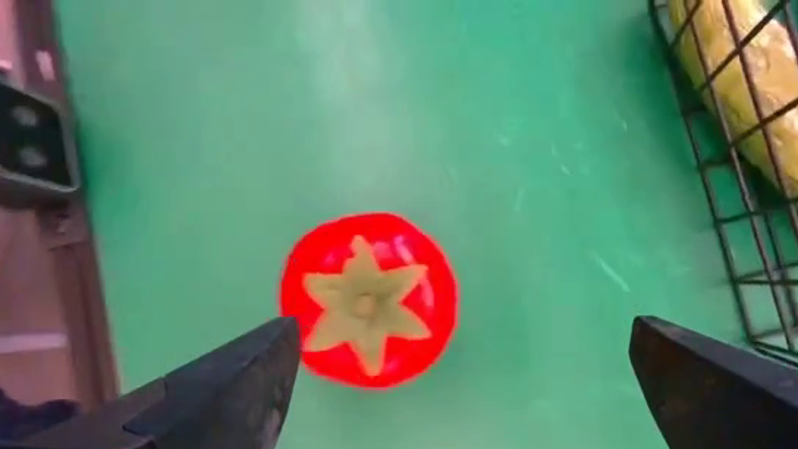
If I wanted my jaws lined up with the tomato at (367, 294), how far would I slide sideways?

34 millimetres left

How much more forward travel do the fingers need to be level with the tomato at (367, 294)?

58 millimetres

